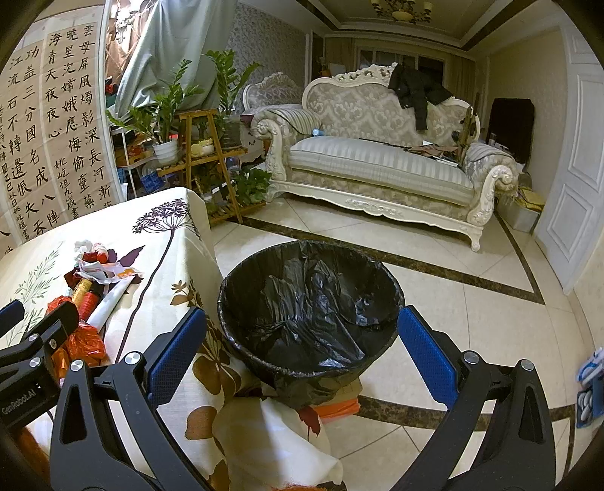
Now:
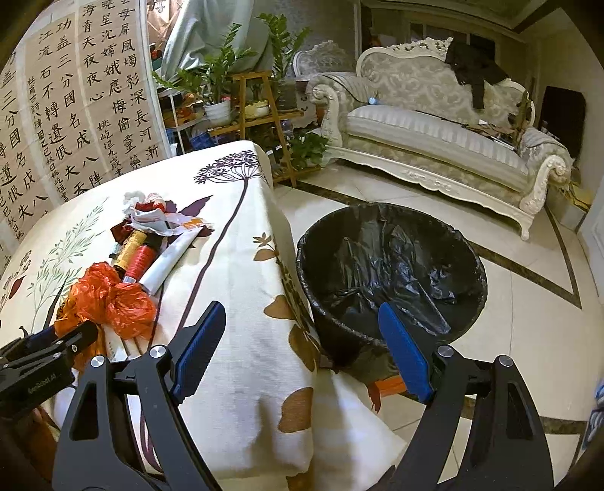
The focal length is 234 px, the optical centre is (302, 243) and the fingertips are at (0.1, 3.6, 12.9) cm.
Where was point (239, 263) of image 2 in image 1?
[160, 307]
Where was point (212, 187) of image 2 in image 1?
[145, 237]
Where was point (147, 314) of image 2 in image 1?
[96, 347]
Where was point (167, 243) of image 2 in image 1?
[108, 289]
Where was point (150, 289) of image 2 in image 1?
[96, 328]
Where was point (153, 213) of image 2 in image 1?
[95, 264]
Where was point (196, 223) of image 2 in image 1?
[128, 272]
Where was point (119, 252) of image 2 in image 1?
[72, 296]
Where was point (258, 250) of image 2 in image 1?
[174, 296]
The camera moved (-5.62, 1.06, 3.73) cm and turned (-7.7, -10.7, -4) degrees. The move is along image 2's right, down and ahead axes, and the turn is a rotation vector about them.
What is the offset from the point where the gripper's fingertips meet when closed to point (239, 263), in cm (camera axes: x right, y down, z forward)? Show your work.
Same point in image 1: (160, 307)
Lens distortion: too large to triangulate
Estimated depth ≈ 19.9 cm
Right of the camera ≈ -5.6 cm
Down from the camera ≈ 1.7 cm
Offset = (right, down, depth) − fingertips = (-5.6, 1.7, 19.9) − (0.1, 3.6, 12.9) = (-5.7, -1.9, 7.0) cm
Between the fingers? no
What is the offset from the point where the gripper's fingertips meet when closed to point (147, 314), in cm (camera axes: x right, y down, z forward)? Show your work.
Same point in image 1: (96, 347)
Lens distortion: too large to triangulate
Estimated depth ≈ 13.9 cm
Right of the camera ≈ -11.6 cm
Down from the camera ≈ 5.2 cm
Offset = (right, down, depth) − fingertips = (-11.6, 5.2, 13.9) − (0.1, 3.6, 12.9) = (-11.7, 1.6, 1.0) cm
Between the fingers? no
